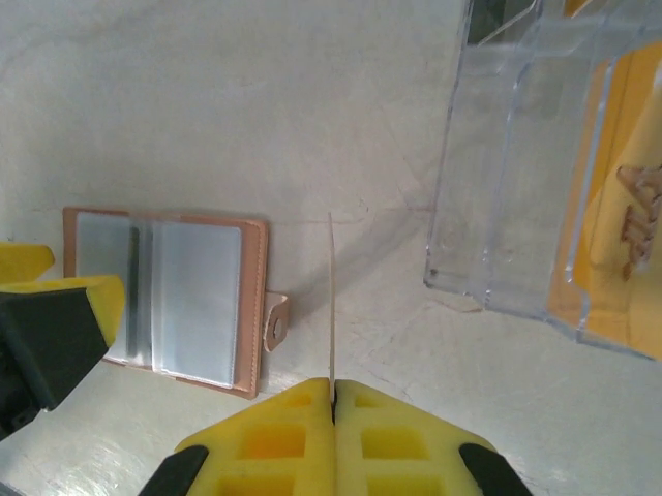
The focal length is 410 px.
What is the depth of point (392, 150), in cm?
20.5
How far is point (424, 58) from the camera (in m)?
0.197
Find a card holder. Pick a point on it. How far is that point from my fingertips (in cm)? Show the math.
Where the fingertips would meet: at (332, 402), depth ≈ 9.3 cm
Card holder: at (201, 317), depth ≈ 25.1 cm
Forward = object depth − fingertip depth = 25.1 − 9.3 = 15.8 cm
Right of the fingertips ≈ -7.9 cm
Down from the fingertips ≈ 0.7 cm
Total distance = √(forward² + right² + down²) = √(15.8² + (-7.9)² + 0.7²) = 17.7 cm
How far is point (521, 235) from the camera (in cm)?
18.6
